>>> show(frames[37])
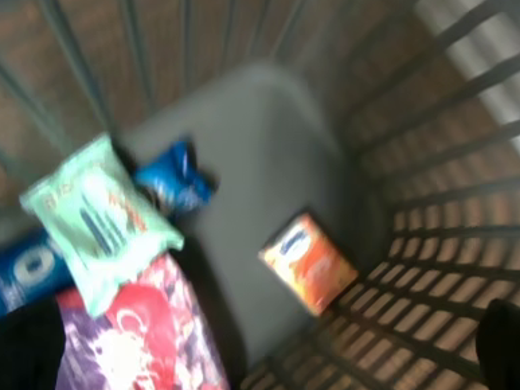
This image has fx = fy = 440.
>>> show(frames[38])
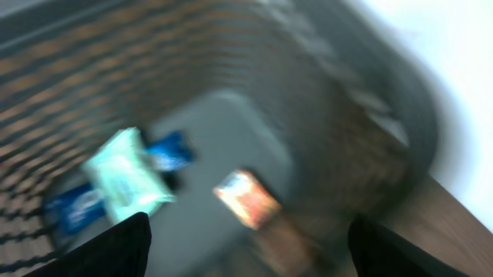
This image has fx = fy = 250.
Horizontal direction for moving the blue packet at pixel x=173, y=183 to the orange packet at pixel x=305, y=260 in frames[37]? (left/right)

right

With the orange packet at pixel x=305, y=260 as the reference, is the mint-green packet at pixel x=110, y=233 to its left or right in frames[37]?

left

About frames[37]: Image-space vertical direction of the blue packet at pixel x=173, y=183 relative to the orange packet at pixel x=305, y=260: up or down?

up

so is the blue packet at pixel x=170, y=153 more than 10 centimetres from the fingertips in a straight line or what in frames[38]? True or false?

True.

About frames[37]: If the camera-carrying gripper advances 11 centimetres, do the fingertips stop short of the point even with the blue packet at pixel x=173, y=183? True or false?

True.

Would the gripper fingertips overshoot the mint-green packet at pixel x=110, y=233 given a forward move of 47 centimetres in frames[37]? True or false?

True.

